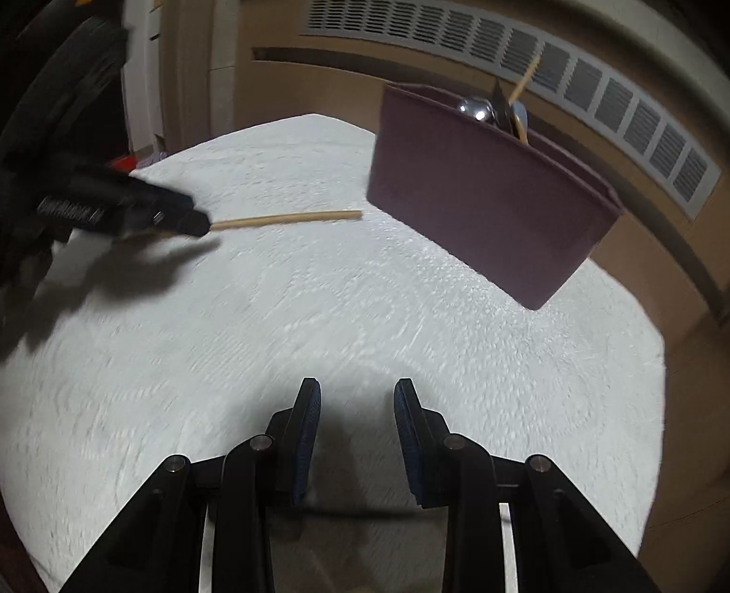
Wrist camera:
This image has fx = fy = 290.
Give me the range from the camera to the point at [408, 499]. [mm]
Answer: 106 millimeters
Does the camera see the chopstick at [289, 218] at a greater distance than the cloth at [312, 313]?
Answer: Yes
From where the camera stands, is the bin at [483, 204] or the point at [338, 236] closer?
Answer: The bin at [483, 204]
nearer the camera? the point at [566, 431] or the point at [381, 517]
Answer: The point at [381, 517]
Roughly how far is the point at [412, 441] from the bin at [483, 204] in the actual scene in mm?
Answer: 157 millimeters
Work out how far the chopstick at [289, 218] is from the point at [338, 236]. [mm]
Answer: 41 millimeters
Estimate depth: the point at [522, 164]. [mm]
Answer: 144 millimeters
